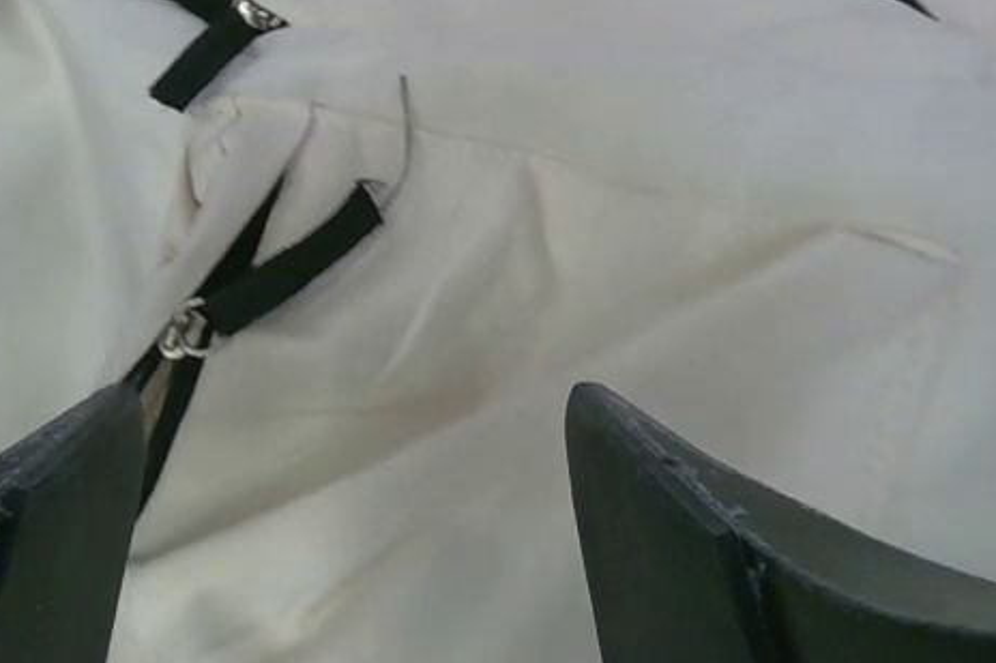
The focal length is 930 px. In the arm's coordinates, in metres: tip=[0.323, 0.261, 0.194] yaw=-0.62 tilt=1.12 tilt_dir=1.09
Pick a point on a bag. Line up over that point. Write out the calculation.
Bag: pixel (48, 170)
Going straight down, the gripper lands at: (466, 436)
Offset right in the picture ≈ -0.134 m
Offset up in the picture ≈ 0.086 m
Picture right, in the arm's axes = (cos(yaw), sin(yaw)) = (cos(-0.62), sin(-0.62)) = (0.814, -0.581)
Picture up, in the arm's axes = (-sin(yaw), cos(yaw)) = (0.581, 0.814)
Move = offset right * picture right + offset up * picture up = -0.134 * (0.814, -0.581) + 0.086 * (0.581, 0.814) = (-0.059, 0.148) m
Goal = tip + move = (0.323, 0.261) + (-0.059, 0.148) = (0.264, 0.409) m
Length of the move = sqrt((-0.059)^2 + 0.148^2) = 0.159 m
Lined up before moving (within 0.02 m)? 0.159 >= 0.02, so no
